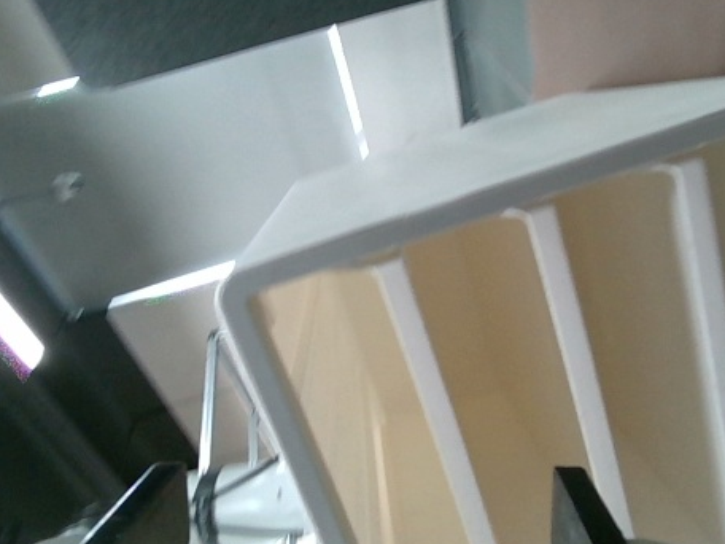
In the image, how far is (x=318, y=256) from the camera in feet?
0.804

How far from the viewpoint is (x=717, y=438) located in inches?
11.54

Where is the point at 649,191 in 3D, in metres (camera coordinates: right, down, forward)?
(0.135, -0.038, 0.280)

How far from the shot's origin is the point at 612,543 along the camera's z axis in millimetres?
114

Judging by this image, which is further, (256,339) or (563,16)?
(563,16)

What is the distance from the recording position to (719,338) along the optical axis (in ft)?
0.895

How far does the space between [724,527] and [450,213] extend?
23.8cm

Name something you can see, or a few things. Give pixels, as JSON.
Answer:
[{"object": "drawer", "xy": [361, 427]}]

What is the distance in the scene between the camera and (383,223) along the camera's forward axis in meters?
0.242

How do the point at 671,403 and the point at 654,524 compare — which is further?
the point at 654,524

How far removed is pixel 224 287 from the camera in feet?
0.812

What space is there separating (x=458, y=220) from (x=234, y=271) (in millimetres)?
91

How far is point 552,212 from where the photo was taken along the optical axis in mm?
250

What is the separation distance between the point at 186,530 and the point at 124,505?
0.086ft

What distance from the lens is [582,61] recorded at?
0.549 meters

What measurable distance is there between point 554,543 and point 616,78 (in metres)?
0.445

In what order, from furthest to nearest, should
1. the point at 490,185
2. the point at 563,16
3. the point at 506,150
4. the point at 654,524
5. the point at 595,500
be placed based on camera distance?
the point at 563,16 → the point at 654,524 → the point at 506,150 → the point at 490,185 → the point at 595,500

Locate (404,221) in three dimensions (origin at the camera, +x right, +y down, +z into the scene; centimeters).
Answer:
(1.7, -2.0, 24.2)
